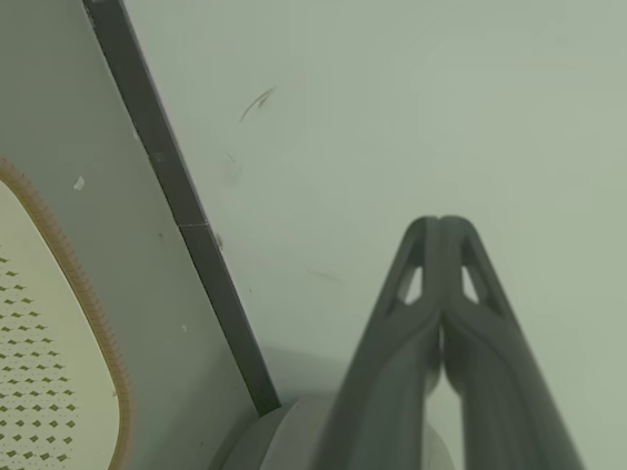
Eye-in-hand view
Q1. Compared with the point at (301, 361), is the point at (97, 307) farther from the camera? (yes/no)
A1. No.

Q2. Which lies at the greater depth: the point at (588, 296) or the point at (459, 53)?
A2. point at (588, 296)

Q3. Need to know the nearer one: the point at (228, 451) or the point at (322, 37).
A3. point at (322, 37)

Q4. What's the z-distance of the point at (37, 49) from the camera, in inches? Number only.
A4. 23.6

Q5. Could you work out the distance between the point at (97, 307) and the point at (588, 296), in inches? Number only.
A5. 20.6

